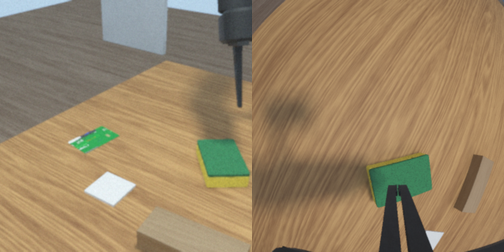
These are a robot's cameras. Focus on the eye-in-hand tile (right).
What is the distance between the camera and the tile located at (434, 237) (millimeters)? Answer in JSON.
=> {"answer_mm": 272}
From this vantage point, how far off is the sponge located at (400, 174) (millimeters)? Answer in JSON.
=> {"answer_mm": 228}
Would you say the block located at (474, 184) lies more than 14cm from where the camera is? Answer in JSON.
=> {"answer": true}
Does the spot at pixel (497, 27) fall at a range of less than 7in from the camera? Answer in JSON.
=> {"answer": false}
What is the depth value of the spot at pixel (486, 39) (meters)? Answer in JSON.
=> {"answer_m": 0.336}
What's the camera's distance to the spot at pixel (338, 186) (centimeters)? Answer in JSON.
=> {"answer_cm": 23.1}
